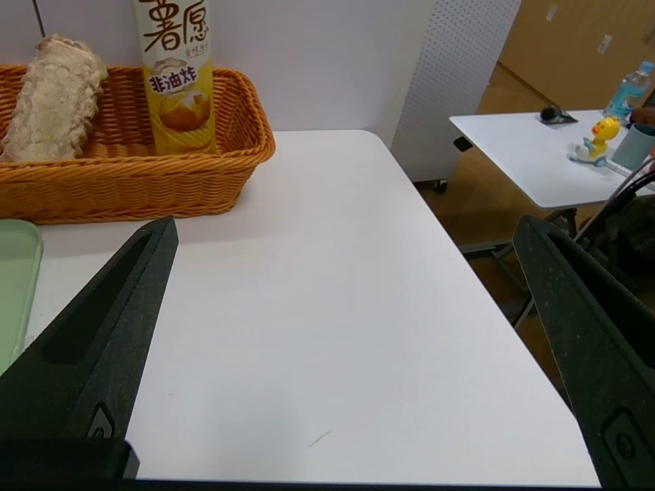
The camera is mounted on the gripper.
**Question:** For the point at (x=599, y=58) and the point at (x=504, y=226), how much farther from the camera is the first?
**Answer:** About 72.6 cm.

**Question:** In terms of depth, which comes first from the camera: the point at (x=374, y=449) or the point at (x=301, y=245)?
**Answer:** The point at (x=374, y=449) is nearer the lens.

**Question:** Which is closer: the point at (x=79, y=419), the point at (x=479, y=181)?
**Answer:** The closer one is the point at (x=79, y=419).

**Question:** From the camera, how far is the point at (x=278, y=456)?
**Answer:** 29.1 cm from the camera.

